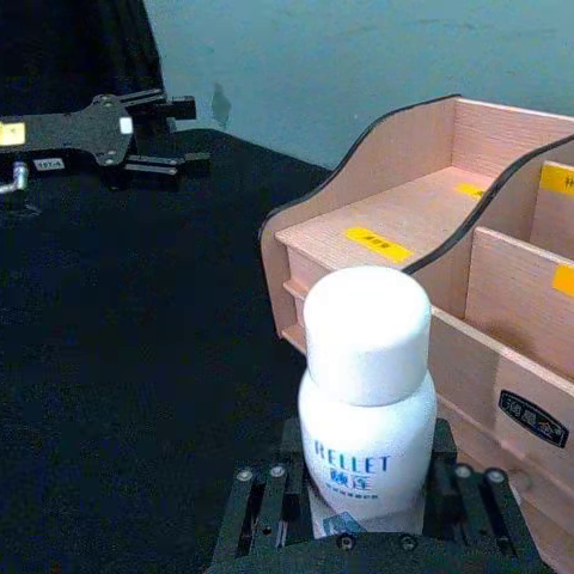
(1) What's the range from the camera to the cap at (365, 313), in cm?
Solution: 11.2 centimeters.
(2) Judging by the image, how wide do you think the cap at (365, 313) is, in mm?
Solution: 30 millimeters.
